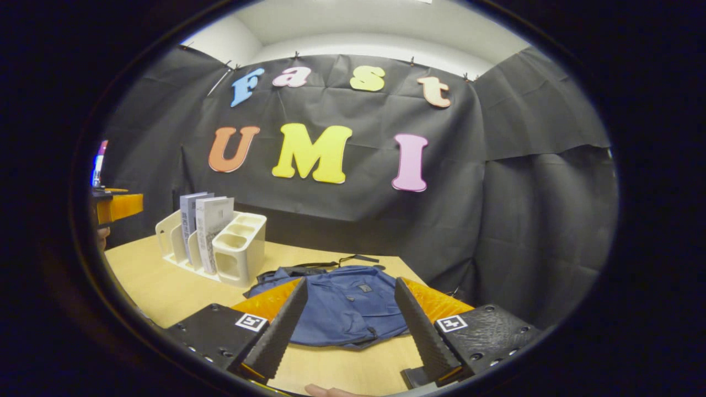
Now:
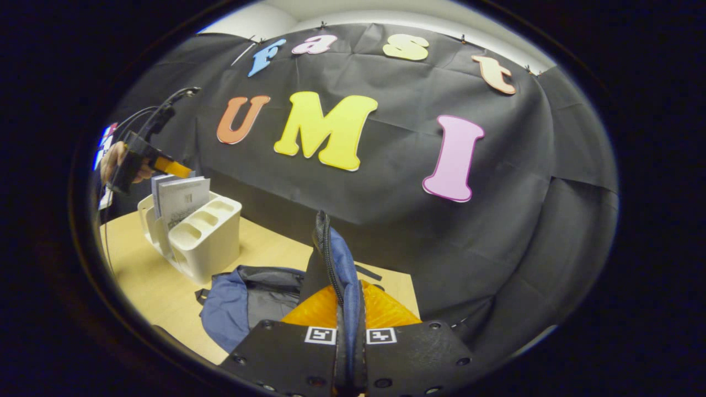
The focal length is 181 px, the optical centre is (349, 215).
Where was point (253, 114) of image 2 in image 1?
[246, 144]
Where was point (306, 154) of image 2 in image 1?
[302, 175]
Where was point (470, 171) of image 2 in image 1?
[422, 169]
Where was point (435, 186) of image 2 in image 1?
[400, 183]
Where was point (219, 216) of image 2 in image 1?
[253, 226]
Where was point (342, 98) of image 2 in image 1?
[325, 128]
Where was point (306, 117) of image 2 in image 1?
[298, 146]
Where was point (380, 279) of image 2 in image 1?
[378, 261]
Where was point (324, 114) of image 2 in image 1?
[312, 143]
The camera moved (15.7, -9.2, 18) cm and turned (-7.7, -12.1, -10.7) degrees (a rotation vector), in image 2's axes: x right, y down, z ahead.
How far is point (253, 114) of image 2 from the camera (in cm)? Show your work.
Match in image 1: (246, 144)
Lens distortion: too large to triangulate
Depth by eye ≈ 62.5 cm
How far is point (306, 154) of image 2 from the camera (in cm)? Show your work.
Match in image 1: (302, 175)
Lens distortion: too large to triangulate
Depth by eye ≈ 61.7 cm
